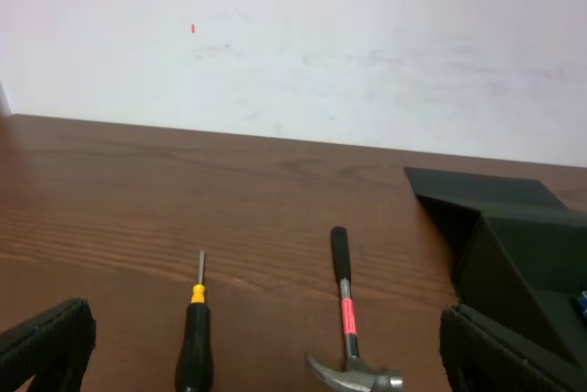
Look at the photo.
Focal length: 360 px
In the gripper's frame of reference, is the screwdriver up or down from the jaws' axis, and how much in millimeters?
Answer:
138 down
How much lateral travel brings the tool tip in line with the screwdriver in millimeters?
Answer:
50 left
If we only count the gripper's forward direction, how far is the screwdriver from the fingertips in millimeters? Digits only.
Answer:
95
